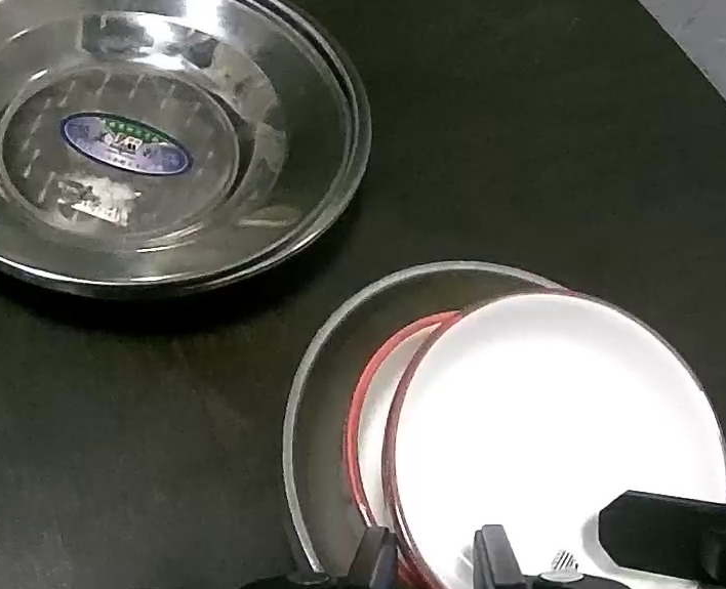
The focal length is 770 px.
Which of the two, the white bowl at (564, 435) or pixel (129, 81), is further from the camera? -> pixel (129, 81)
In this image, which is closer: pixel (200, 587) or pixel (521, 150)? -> pixel (200, 587)
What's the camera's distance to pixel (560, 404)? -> 17.9 centimeters
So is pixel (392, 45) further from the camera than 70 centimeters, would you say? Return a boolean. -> false
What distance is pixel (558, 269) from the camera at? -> 31.4 centimeters
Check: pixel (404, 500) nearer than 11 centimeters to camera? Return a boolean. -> false
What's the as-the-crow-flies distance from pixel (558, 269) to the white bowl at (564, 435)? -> 14.9 centimeters
